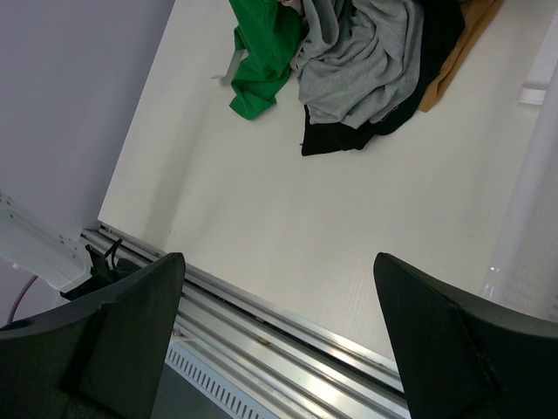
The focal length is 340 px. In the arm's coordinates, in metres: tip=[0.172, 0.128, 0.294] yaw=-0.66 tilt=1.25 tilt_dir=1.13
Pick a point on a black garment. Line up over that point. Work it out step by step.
Black garment: at (445, 24)
Going straight down, the gripper lands at: (427, 295)
Error right in the picture ≈ 0.071 m
Error up in the picture ≈ 0.303 m
Picture right, in the arm's axes = (cos(yaw), sin(yaw)) = (cos(-0.66), sin(-0.66)) = (0.790, -0.613)
Picture up, in the arm's axes = (-sin(yaw), cos(yaw)) = (0.613, 0.790)
Move = error right × picture right + error up × picture up = 0.071 × (0.790, -0.613) + 0.303 × (0.613, 0.790) = (0.242, 0.196) m
Target = tip + move = (0.172, 0.128) + (0.242, 0.196) = (0.414, 0.324) m
Distance to move = √(0.242² + 0.196²) = 0.311 m
Lined up before moving (within 0.02 m)? 0.311 ≥ 0.02, so no
